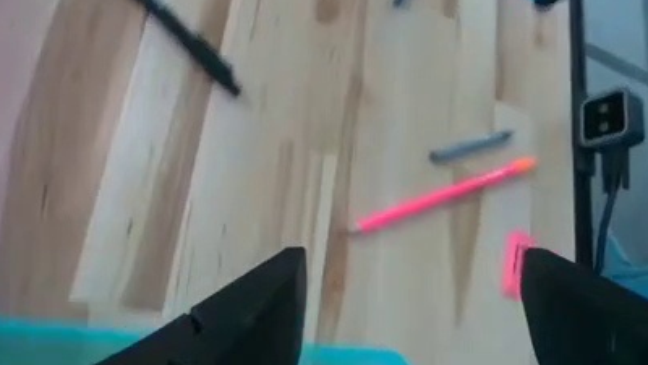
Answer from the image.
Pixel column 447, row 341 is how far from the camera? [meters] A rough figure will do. 0.35 m
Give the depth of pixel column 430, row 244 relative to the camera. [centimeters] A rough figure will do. 37 cm
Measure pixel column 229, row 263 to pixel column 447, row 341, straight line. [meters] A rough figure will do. 0.16 m
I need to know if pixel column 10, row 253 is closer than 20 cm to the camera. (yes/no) no
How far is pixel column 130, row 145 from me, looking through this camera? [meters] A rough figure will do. 0.30 m
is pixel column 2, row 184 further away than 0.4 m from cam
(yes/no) no
